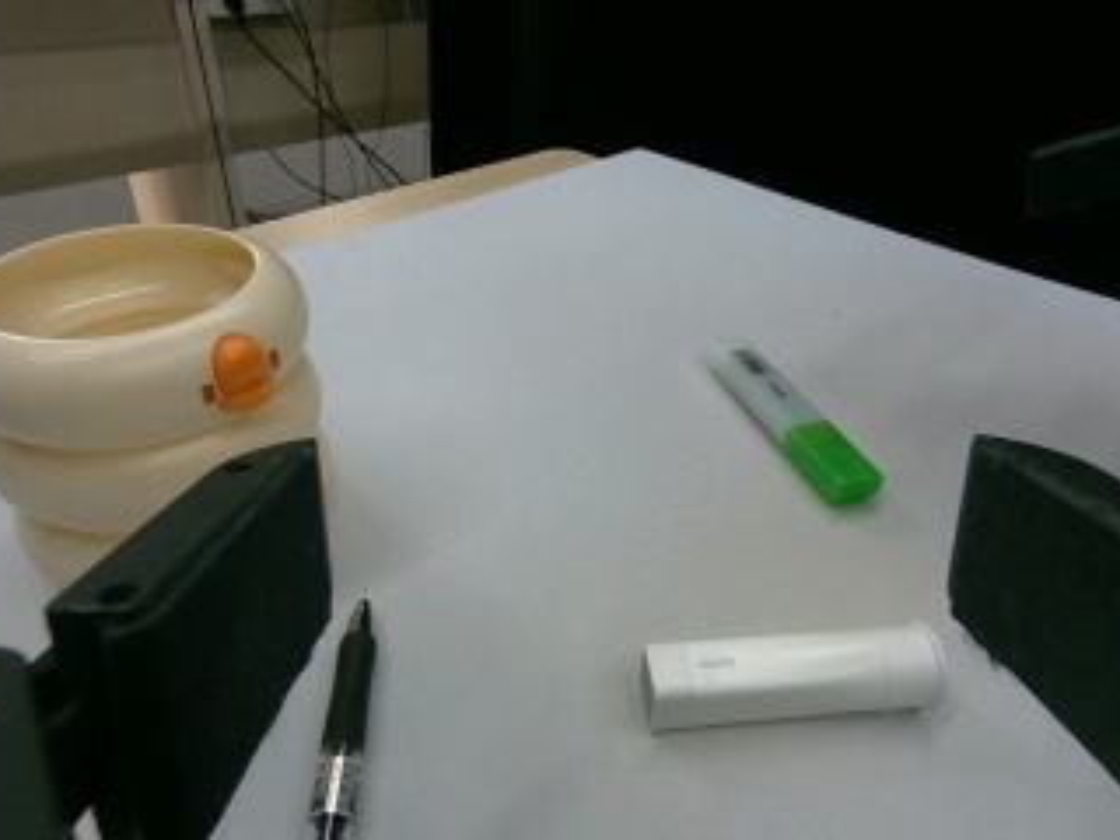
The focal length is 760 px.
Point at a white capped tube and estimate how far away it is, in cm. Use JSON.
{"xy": [792, 677], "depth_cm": 22.2}
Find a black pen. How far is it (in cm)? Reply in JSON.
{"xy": [344, 726], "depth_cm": 20.9}
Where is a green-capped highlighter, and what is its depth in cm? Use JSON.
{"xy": [796, 421], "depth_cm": 32.9}
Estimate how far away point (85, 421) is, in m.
0.199
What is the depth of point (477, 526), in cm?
28.8
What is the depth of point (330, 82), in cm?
169.5
